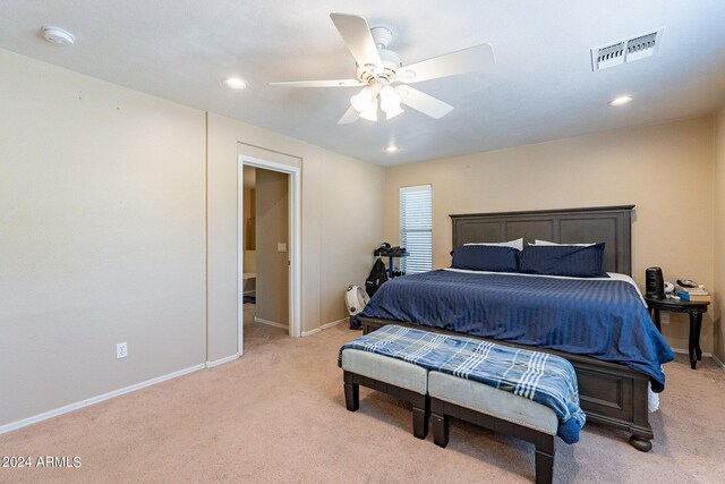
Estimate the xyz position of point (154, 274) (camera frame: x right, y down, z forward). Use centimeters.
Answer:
(-183, 29, 281)

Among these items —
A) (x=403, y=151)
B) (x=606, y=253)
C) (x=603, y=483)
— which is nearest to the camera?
(x=603, y=483)

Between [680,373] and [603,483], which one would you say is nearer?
[603,483]

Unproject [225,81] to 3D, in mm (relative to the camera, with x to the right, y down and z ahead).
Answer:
(-1082, -1275, 2529)

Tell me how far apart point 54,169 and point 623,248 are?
547cm

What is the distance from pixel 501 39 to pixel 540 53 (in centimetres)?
37

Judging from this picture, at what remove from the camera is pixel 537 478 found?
161 cm

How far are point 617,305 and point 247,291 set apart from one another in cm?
628

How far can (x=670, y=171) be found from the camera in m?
3.50

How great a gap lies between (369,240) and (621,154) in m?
3.47

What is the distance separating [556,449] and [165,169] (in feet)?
11.9

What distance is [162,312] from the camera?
113 inches

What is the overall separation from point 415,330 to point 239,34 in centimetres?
243

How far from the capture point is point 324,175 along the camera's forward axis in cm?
446

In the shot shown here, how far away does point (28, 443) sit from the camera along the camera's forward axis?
199 centimetres

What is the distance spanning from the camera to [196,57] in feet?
7.23

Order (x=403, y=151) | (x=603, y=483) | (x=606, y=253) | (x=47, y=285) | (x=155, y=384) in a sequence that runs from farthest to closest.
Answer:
(x=403, y=151) > (x=606, y=253) > (x=155, y=384) > (x=47, y=285) > (x=603, y=483)

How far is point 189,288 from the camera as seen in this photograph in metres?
3.04

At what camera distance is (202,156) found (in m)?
3.13

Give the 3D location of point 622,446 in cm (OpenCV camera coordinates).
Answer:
(158, 124, 194)

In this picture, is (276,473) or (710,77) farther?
(710,77)

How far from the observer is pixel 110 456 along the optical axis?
187 centimetres

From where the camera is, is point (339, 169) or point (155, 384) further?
point (339, 169)
